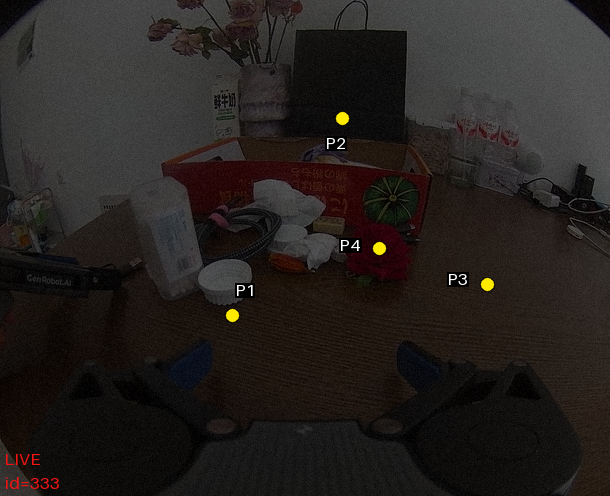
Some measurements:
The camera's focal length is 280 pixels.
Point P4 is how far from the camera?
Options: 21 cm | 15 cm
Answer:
21 cm
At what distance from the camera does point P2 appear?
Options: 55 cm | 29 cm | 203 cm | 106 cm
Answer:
55 cm
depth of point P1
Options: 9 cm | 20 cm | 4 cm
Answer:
20 cm
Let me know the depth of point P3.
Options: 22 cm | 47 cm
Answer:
22 cm
